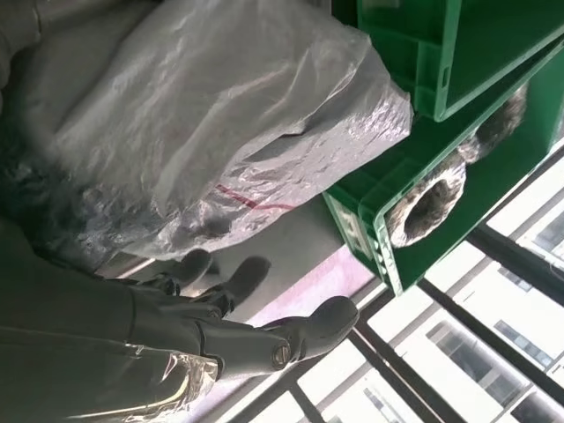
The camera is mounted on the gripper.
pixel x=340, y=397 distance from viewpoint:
2403 mm.
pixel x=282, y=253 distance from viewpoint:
595 mm.
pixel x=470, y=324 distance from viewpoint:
2448 mm.
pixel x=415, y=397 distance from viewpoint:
2297 mm.
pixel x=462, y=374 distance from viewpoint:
2333 mm.
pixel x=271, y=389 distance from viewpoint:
2499 mm.
